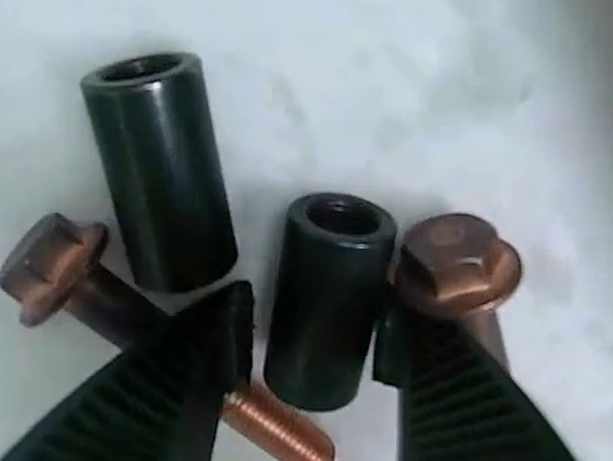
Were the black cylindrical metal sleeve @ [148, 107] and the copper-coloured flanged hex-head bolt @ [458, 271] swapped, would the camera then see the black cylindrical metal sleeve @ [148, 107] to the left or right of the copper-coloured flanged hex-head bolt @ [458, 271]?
Right

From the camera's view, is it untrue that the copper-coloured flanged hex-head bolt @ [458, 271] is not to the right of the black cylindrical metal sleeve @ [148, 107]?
Yes

